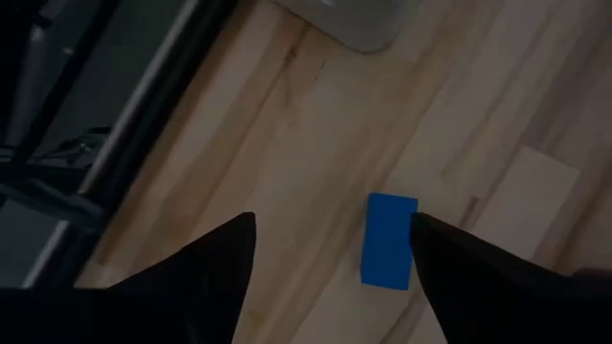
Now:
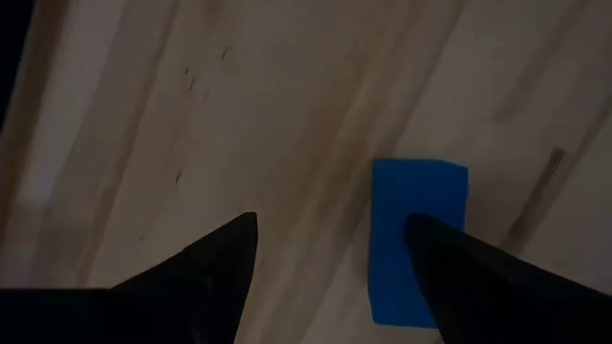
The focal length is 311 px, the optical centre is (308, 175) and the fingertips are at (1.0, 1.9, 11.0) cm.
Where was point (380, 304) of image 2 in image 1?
[365, 272]
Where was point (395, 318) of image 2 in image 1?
[373, 280]
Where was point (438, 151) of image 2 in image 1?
[407, 191]
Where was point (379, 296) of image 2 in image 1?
[365, 267]
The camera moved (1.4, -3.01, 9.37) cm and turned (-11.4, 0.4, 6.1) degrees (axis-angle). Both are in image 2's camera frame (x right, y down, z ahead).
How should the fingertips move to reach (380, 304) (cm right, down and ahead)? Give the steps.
In image 1: (365, 272)
Lens distortion: small
With the camera's turn undone = (365, 272) rotated by (11.4, -0.4, -6.1) degrees = (367, 201)
Parallax in y = 201 - 304 = -103 px
Pixels from centre = 201 - 175 = 26 px
Depth = (focal length * move down - pixels from centre * move ahead) / parallax = (311 * (-3.01) - 26 * 9.37) / (-103) = (-936.11 - 243.62) / (-103) = -1179.73 / (-103) = 11.5 cm
Right of the camera = (x - centre x) * depth / focal length = (380 - 308) * 11.5 / 311 = 2.7 cm
Down from the camera = (y - centre y) * depth / focal length = (304 - 175) * 11.5 / 311 = 4.8 cm
Offset = (right, down, depth) - fingertips = (2.7, 4.8, 11.5) - (1.0, 1.9, 11.0) = (1.7, 2.9, 0.5) cm
Between the fingers? no
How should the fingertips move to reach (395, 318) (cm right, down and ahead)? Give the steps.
In image 1: (373, 280)
Lens distortion: small
With the camera's turn undone = (373, 280) rotated by (11.4, -0.4, -6.1) degrees = (375, 208)
Parallax in y = 208 - 318 = -110 px
Pixels from centre = 208 - 175 = 33 px
Depth = (focal length * move down - pixels from centre * move ahead) / parallax = (311 * (-3.01) - 33 * 9.37) / (-110) = (-936.11 - 309.21) / (-110) = -1245.32 / (-110) = 11.3 cm
Right of the camera = (x - centre x) * depth / focal length = (395 - 308) * 11.3 / 311 = 3.2 cm
Down from the camera = (y - centre y) * depth / focal length = (318 - 175) * 11.3 / 311 = 5.2 cm
Offset = (right, down, depth) - fingertips = (3.2, 5.2, 11.3) - (1.0, 1.9, 11.0) = (2.2, 3.3, 0.3) cm
Between the fingers? no
